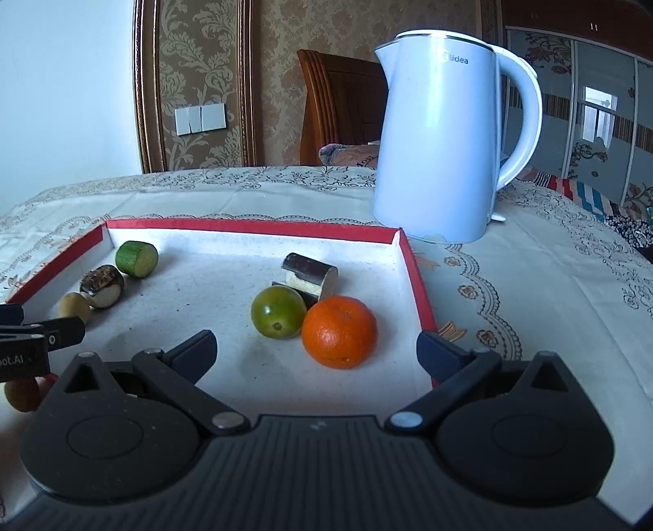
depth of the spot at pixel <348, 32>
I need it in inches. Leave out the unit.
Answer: 45
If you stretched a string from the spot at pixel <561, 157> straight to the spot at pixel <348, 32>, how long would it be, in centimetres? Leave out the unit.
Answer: 274
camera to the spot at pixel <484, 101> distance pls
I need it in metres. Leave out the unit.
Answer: 0.25
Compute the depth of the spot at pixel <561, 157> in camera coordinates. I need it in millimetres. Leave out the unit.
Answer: 2328
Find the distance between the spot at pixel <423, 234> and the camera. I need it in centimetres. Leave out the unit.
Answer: 32
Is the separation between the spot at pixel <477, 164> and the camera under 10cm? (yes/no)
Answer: no
